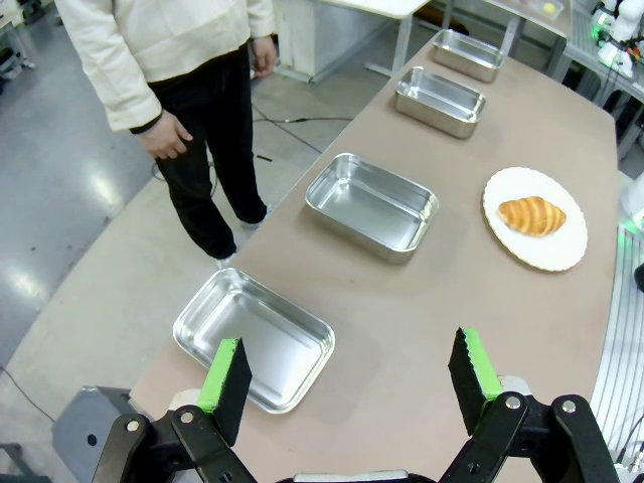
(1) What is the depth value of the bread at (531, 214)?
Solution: The bread at (531, 214) sits about 54.6cm away.
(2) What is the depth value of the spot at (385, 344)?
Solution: The spot at (385, 344) sits about 47.9cm away.
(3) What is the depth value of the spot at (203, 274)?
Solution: The spot at (203, 274) sits about 153.9cm away.
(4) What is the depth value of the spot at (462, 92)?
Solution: The spot at (462, 92) sits about 71.0cm away.
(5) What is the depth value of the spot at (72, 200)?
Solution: The spot at (72, 200) sits about 172.8cm away.
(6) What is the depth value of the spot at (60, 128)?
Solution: The spot at (60, 128) sits about 203.6cm away.
